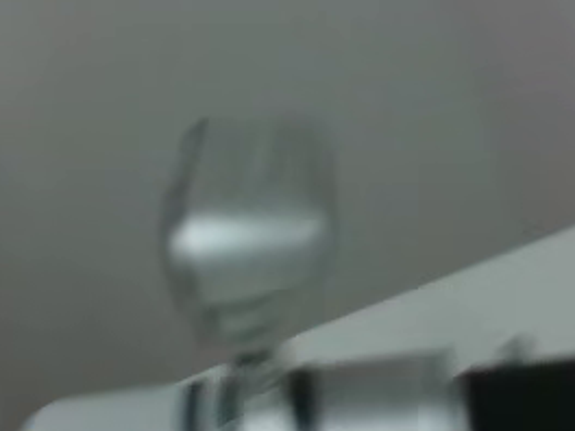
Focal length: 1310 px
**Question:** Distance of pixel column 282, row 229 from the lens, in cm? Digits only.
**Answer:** 36.2

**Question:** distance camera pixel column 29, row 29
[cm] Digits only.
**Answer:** 103.8

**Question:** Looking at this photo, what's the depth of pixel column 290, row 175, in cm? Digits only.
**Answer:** 37.8

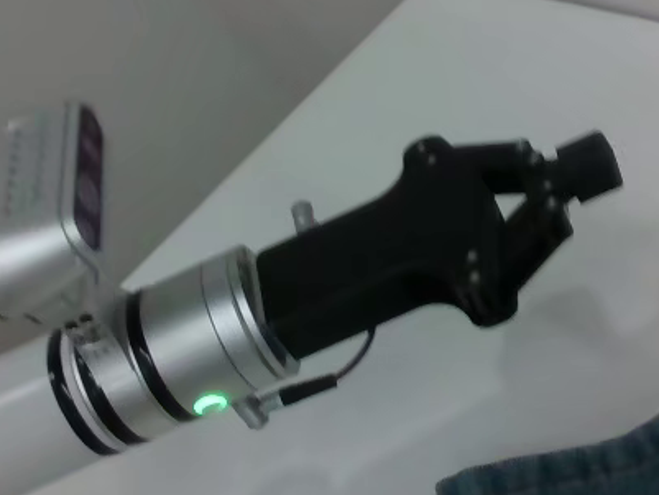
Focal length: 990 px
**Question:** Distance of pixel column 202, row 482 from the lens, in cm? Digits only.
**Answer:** 60.4

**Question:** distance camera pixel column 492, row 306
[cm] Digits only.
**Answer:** 36.4

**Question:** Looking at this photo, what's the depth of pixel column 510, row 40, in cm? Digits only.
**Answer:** 70.5

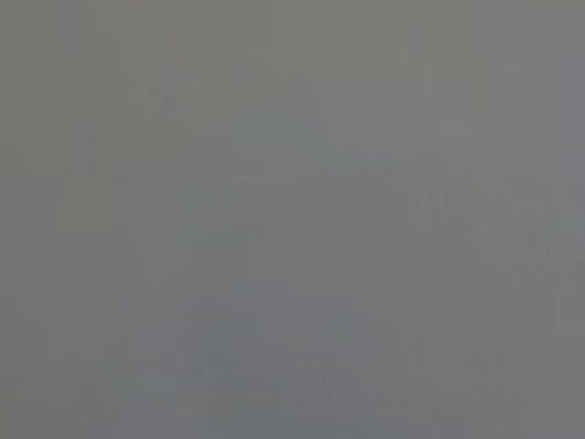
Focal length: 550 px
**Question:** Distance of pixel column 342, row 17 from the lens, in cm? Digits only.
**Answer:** 21.6

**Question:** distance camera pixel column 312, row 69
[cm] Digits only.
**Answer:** 22.0

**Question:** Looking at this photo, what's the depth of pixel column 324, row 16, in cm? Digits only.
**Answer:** 21.6

